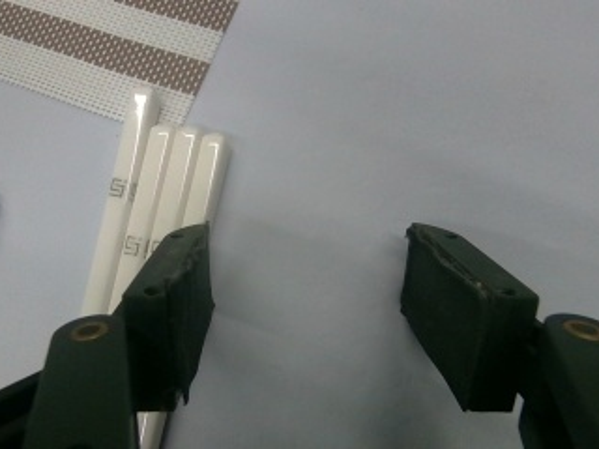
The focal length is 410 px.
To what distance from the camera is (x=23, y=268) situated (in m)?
0.111

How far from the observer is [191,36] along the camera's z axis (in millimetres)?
125

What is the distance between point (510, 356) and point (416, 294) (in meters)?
0.023

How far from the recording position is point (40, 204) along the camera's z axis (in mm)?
115

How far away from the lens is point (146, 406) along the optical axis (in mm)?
69

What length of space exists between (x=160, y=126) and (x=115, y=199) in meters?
0.025

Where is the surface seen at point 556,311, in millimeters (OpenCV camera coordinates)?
(65, 22, 108)

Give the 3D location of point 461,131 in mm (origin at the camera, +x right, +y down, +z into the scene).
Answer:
(45, -26, 118)

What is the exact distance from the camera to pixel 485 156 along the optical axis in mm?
116

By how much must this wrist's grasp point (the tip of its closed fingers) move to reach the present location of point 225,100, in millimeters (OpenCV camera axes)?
(-23, -46, 8)

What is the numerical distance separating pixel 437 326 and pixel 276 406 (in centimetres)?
4.8

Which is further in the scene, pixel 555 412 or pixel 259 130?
pixel 259 130

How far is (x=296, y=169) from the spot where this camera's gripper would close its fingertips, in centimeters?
2.5

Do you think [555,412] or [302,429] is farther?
[302,429]

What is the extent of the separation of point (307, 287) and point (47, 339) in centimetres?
7.4

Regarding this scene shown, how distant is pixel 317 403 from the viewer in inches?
4.10

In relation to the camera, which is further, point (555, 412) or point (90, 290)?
point (90, 290)

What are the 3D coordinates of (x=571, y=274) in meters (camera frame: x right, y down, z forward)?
(0.070, 0.013, 0.110)

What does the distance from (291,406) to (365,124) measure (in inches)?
3.14

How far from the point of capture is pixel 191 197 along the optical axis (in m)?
0.109

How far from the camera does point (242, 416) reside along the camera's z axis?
103mm

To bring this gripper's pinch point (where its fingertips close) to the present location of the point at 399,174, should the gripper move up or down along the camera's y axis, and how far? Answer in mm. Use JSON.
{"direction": "up", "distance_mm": 22}

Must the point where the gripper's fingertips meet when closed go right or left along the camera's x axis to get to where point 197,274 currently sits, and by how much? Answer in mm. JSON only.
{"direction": "left", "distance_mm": 21}

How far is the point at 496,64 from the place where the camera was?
0.122m
